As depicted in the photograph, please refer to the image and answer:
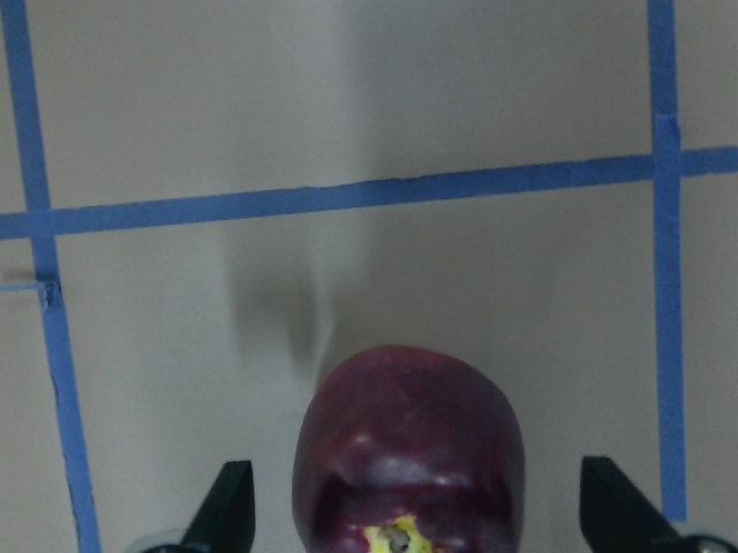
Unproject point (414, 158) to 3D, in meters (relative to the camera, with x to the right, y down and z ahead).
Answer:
(0.016, -0.045, 0.199)

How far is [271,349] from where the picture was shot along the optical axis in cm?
20.9

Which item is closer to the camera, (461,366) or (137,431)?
(461,366)

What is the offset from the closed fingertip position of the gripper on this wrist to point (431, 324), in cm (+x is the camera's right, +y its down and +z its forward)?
(1.1, -4.0, 4.7)

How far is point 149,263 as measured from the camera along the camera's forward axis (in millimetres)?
205

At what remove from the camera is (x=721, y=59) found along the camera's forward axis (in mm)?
195

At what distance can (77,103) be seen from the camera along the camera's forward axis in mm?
197

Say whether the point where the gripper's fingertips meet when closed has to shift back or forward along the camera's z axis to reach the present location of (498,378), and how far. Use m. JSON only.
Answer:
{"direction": "forward", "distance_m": 0.050}

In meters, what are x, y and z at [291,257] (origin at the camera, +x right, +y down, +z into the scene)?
(-0.031, -0.008, 0.204)

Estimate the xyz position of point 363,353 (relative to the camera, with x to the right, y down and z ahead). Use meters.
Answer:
(-0.003, 0.028, 0.201)

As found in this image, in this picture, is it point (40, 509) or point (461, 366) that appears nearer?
point (461, 366)

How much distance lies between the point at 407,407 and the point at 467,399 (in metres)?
0.022

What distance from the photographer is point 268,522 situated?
0.712 ft

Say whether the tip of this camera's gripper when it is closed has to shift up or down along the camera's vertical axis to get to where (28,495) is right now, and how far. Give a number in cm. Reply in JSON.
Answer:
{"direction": "down", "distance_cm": 3.0}

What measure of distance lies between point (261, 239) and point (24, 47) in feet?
0.363

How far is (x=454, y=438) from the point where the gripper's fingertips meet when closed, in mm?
16

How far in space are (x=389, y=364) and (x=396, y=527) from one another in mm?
52

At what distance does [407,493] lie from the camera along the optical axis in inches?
6.04

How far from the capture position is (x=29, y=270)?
20.5 centimetres

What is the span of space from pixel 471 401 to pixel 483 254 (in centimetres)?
5.8

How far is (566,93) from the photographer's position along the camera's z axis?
0.197 meters

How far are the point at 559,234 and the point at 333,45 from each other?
10.9 cm

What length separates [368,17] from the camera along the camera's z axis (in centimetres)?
19.3

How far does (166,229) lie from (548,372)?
6.19 inches
